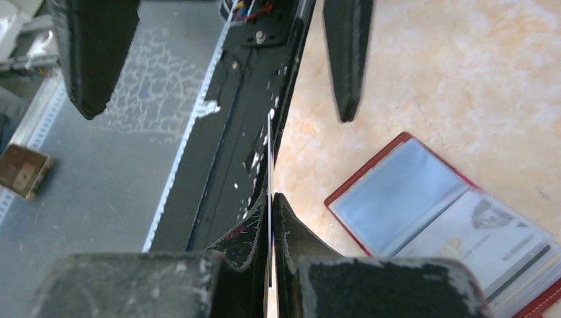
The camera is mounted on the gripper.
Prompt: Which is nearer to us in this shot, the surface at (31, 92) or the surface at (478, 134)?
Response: the surface at (478, 134)

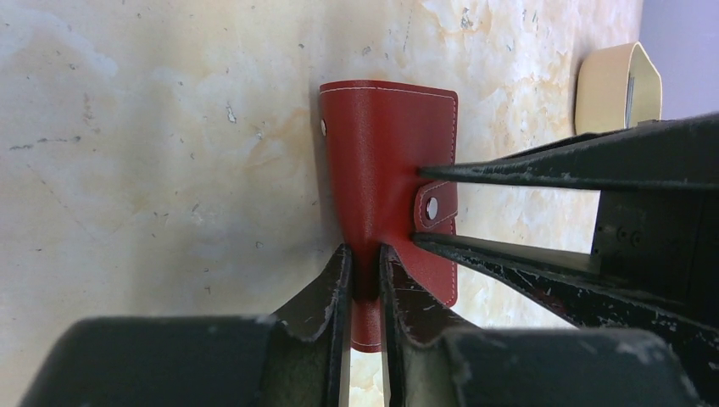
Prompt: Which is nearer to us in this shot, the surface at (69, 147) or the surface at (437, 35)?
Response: the surface at (69, 147)

